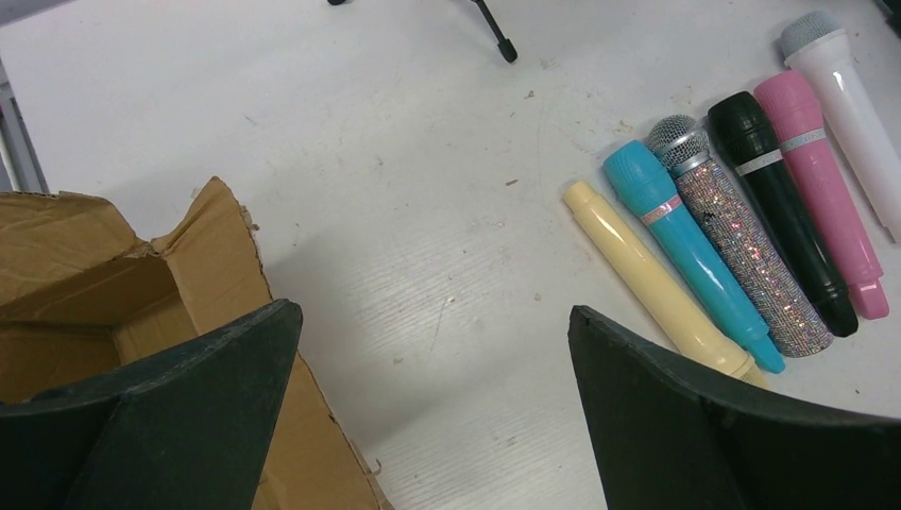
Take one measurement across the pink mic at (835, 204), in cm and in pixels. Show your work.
Physical span ≈ 23.2 cm
Edge pixels: (776, 76), (886, 314)
Span in pixels = √((886 − 776)² + (314 − 76)²) = 262 px
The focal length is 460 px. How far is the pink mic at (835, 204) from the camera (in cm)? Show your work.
Distance from the camera = focal length × physical span ÷ span in pixels = 460 × 23.2 ÷ 262 = 40.7 cm
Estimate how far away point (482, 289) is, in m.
0.42
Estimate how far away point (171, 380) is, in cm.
8.2
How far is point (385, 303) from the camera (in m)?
0.41
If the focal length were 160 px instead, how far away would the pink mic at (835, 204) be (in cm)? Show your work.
Distance from the camera = focal length × physical span ÷ span in pixels = 160 × 23.2 ÷ 262 = 14.2 cm
